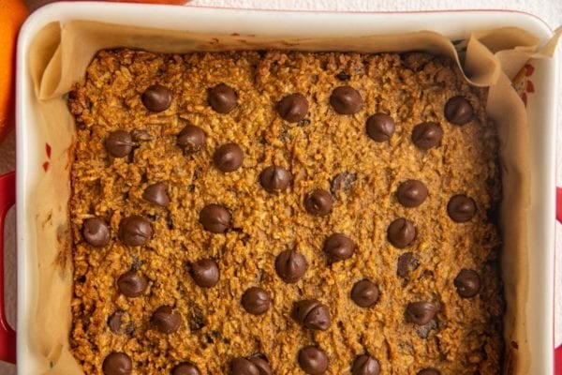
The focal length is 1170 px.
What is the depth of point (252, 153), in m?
0.487
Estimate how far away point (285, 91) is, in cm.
48.5
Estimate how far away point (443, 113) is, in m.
0.488
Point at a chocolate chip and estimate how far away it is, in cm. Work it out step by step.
Position in the image: (312, 314)
Edges: (293, 307), (329, 322)
Size in the image = sqrt((329 - 293)^2 + (322 - 307)^2) = 39 px
Actual size: about 1.6 cm
Distance = focal length * actual size / size in the image = 1170 * 1.6 / 39 = 48.0 cm
